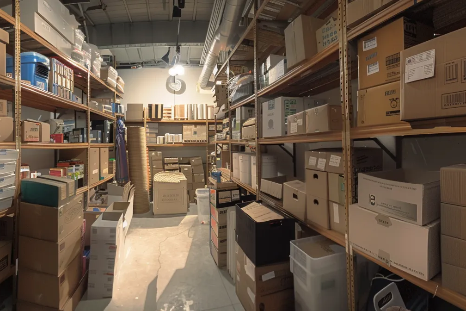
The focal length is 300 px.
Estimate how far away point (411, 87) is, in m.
1.013
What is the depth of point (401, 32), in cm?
113.3
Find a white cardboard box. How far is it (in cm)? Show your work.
Position in the image: (397, 241)
Edges: (349, 220), (441, 263)
Span in pixels = sqrt((441 - 349)**2 + (263 - 220)**2) = 102 px
True span ~ 36.7 cm
Depth = focal length * true span / span in pixels = 300 * 36.7 / 102 = 107.9 cm
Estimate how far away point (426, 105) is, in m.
0.977
